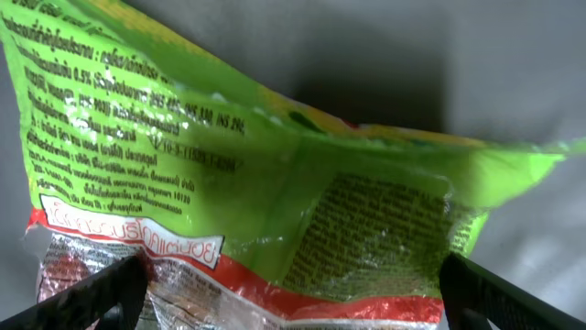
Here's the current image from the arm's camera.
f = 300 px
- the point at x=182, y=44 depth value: 82 mm
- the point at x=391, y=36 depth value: 84 mm
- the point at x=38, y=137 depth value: 82 mm
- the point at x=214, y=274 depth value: 88 mm
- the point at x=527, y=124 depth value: 94 mm
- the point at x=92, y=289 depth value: 72 mm
